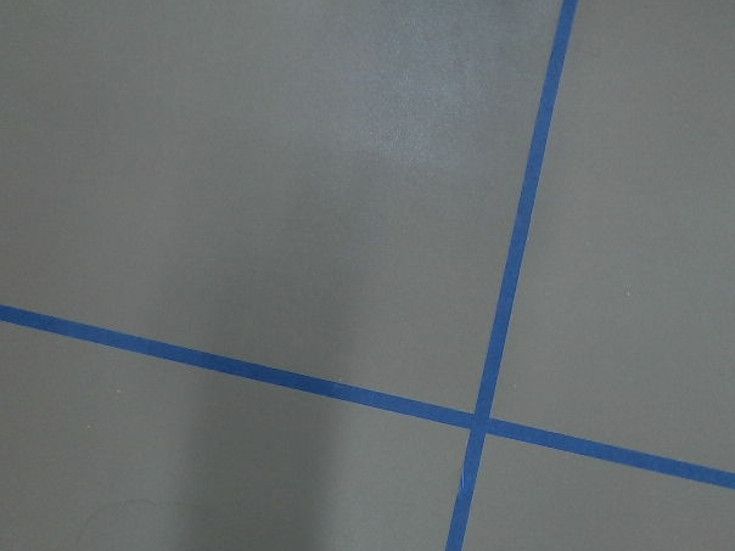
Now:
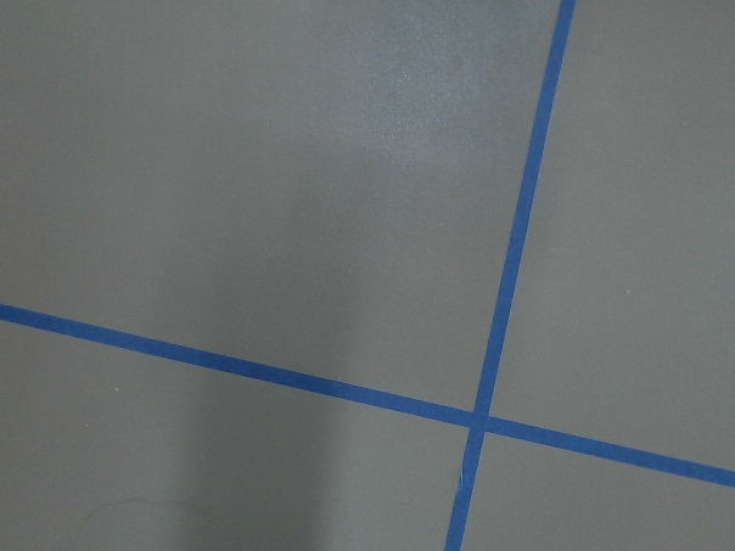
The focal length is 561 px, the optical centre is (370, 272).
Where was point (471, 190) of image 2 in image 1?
[472, 192]
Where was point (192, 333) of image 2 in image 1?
[194, 335]
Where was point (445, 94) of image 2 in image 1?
[447, 96]
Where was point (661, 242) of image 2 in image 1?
[661, 245]
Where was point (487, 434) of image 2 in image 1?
[488, 436]
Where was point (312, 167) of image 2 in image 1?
[313, 169]
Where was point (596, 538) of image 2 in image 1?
[597, 539]
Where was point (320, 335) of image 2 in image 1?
[321, 336]
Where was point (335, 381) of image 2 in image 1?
[336, 382]
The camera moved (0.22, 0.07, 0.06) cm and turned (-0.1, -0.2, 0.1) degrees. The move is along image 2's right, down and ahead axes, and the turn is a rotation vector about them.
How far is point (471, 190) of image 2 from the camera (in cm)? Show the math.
In image 1: (472, 192)
Lens distortion: small
With the camera's turn undone = (472, 192) rotated by (0.1, 0.2, -0.1) degrees = (474, 191)
Shift in x = 474 - 471 = 3 px, too small to triangulate
Estimated depth ≈ 37.2 cm
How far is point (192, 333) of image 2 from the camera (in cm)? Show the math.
In image 1: (194, 335)
Lens distortion: small
With the camera's turn undone = (194, 335) rotated by (0.1, 0.2, -0.1) degrees = (196, 334)
Shift in x = 196 - 192 = 4 px, too small to triangulate
Estimated depth ≈ 36.0 cm
